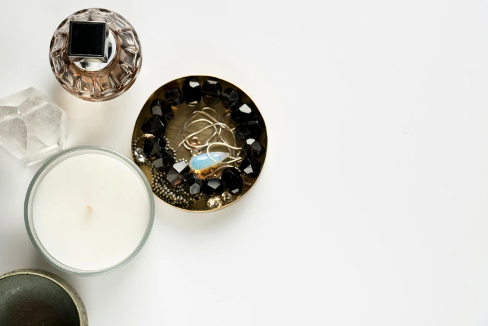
From this vantage point, how far off is the gold metal tray interior in centimetres?

42.0 cm

What's the glass candle jar's width in centimetres?

7.7 cm

Determine the distance from the gold metal tray interior @ (177, 124) to the perfume bottle @ (95, 54). (Unit: centimetres)

7.8 cm

